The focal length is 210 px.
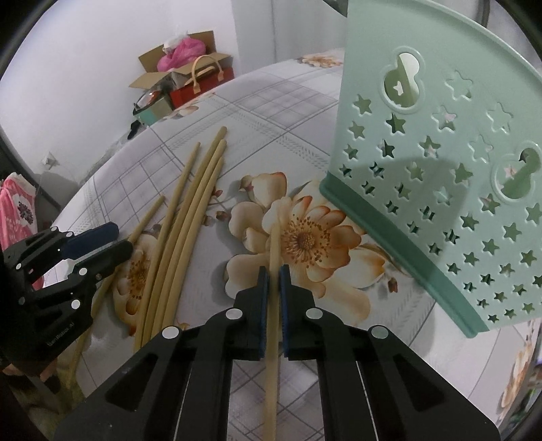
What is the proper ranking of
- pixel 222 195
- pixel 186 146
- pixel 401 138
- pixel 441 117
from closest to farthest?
pixel 441 117 → pixel 401 138 → pixel 222 195 → pixel 186 146

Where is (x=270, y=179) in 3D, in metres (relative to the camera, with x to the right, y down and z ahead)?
(-0.007, -0.033, 0.160)

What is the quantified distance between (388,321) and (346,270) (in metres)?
0.04

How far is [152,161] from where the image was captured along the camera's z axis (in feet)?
0.59

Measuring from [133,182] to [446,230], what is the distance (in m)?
0.25

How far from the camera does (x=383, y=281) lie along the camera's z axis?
118mm

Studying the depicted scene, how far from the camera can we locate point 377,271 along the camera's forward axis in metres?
0.12

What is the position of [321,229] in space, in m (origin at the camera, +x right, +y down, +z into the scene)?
(0.029, 0.005, 0.137)

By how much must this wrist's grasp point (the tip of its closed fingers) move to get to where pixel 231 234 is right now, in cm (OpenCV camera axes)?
(-3.3, -2.8, 1.0)

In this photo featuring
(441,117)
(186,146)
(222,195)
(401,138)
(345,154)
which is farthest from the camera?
(186,146)

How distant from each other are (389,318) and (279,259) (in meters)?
0.08

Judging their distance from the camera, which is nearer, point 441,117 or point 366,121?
point 441,117

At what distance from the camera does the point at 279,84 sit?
0.797 feet

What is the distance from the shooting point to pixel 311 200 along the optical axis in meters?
0.15

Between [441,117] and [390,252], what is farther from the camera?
[390,252]

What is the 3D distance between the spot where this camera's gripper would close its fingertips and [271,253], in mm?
18

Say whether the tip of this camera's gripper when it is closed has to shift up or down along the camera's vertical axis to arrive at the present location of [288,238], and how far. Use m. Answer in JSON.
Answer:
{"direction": "up", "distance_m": 0.026}

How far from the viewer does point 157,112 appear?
0.78 metres

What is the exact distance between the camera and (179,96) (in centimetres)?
74.7

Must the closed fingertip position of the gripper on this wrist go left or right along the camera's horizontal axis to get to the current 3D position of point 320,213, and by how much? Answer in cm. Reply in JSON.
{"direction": "right", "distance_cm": 2.8}

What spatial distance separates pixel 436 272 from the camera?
98 mm

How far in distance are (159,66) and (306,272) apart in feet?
3.98

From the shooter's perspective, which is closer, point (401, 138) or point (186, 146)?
point (401, 138)

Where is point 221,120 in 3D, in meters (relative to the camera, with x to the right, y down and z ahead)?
(-0.063, -0.112, 0.204)

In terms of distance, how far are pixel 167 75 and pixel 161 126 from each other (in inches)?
32.52

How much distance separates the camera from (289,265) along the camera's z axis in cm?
12.7

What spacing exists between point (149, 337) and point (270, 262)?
0.10 m
